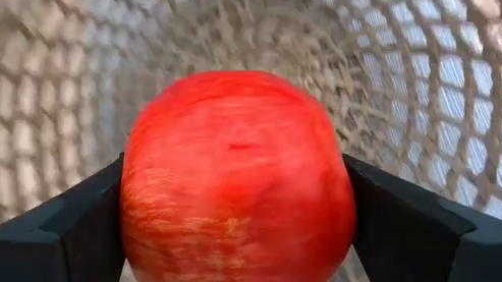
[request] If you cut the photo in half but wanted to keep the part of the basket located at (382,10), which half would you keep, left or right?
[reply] right
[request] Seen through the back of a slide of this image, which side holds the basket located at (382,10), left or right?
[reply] left
